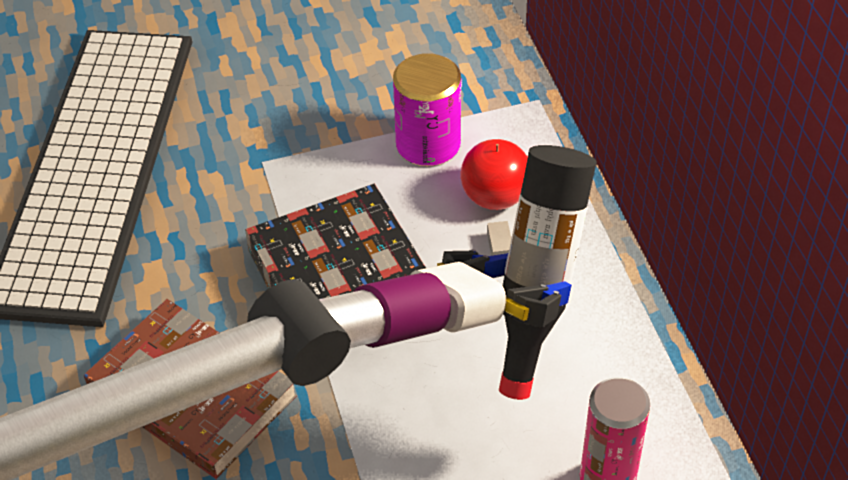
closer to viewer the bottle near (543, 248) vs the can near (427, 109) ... The bottle
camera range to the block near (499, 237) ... 1.52 m
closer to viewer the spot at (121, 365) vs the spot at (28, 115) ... The spot at (121, 365)
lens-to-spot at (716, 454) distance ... 1.37 m
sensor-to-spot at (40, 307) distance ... 1.48 m
